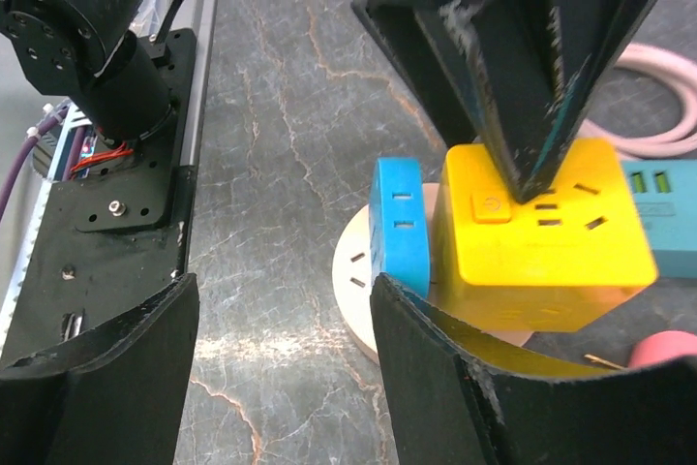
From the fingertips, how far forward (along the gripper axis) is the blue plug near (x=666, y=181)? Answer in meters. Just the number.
0.064
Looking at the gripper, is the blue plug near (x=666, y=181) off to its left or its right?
right
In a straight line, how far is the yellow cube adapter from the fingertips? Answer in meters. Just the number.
0.087
